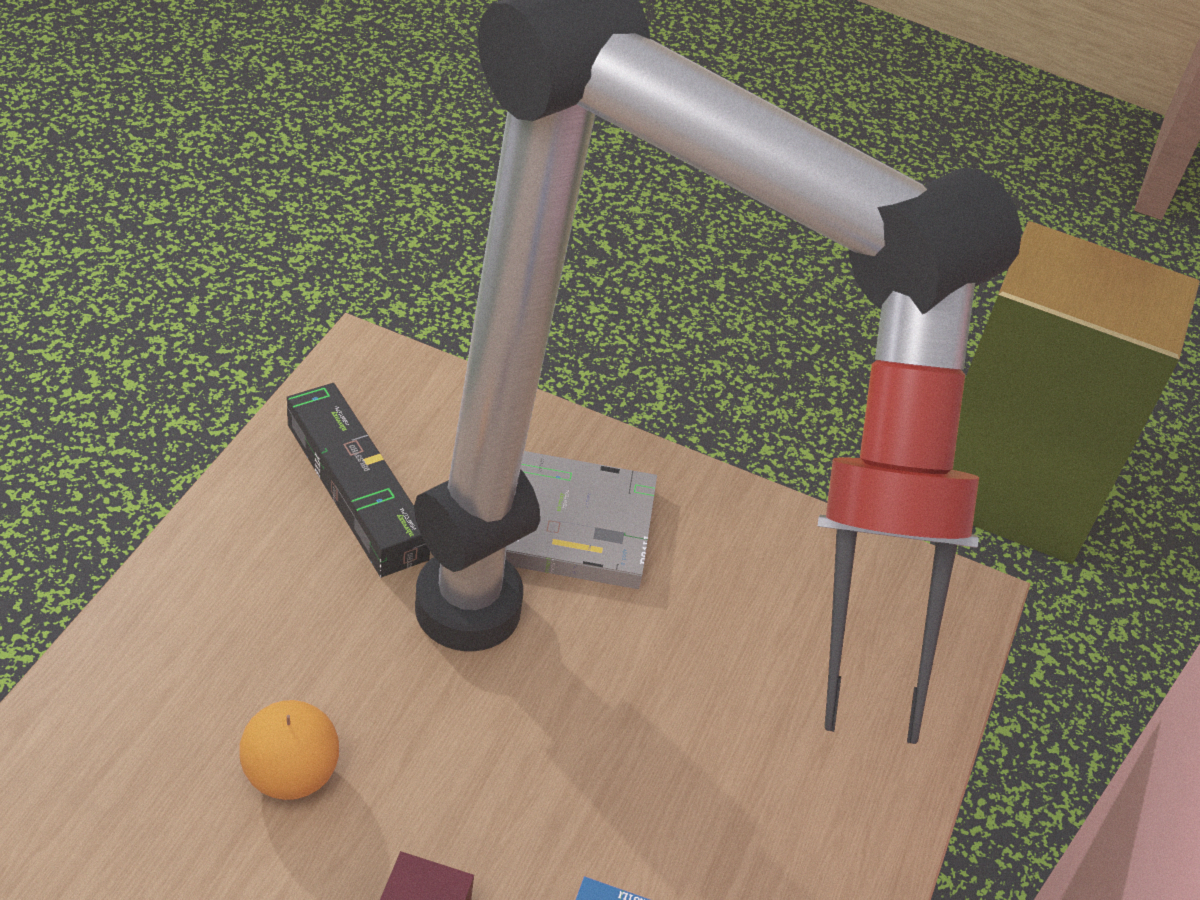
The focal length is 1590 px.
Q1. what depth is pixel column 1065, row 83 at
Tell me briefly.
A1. Close to 3.33 meters.

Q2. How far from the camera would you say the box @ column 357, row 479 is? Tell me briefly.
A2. About 1.36 meters.

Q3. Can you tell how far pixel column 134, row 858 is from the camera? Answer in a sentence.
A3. The depth is 1.13 meters.

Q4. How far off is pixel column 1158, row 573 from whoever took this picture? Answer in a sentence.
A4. Pixel column 1158, row 573 sits about 2.39 meters away.

